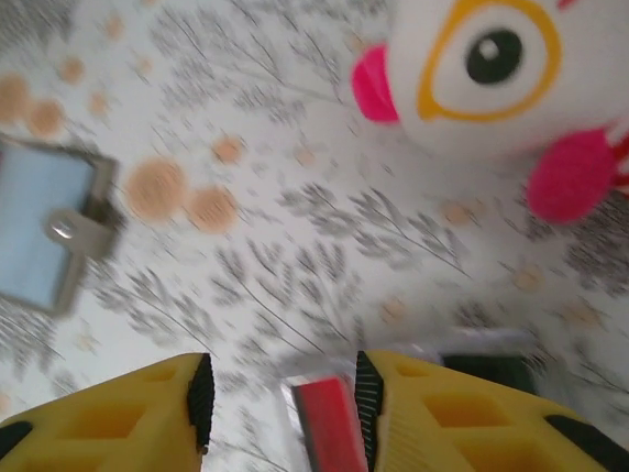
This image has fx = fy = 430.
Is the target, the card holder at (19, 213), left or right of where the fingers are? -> Left
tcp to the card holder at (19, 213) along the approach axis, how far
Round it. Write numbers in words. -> Nineteen centimetres
